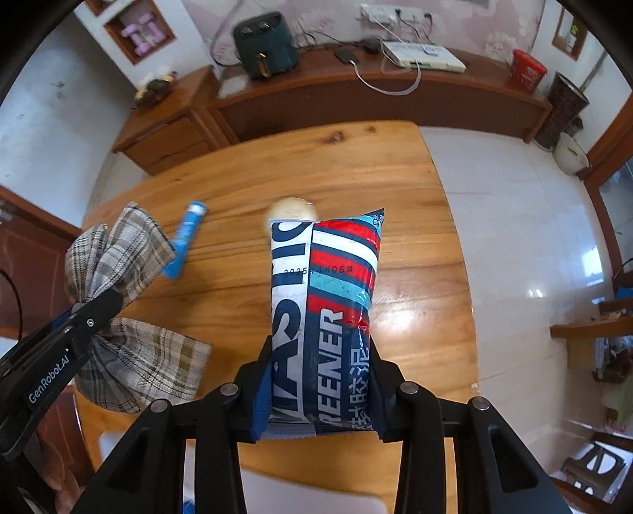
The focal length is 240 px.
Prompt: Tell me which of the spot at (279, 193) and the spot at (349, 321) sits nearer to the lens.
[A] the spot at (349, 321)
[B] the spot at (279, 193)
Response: [A] the spot at (349, 321)

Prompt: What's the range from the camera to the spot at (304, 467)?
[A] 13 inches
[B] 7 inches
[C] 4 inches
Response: [B] 7 inches

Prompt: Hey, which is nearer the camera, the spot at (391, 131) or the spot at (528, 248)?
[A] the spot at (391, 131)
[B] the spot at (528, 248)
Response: [A] the spot at (391, 131)

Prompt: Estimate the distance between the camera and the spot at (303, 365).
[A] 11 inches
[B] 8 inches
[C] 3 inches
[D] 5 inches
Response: [C] 3 inches

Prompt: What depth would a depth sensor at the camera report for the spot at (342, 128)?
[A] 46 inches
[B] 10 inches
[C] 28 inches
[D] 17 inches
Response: [B] 10 inches

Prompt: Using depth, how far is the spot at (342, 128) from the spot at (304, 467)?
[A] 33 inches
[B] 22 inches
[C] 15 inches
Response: [C] 15 inches

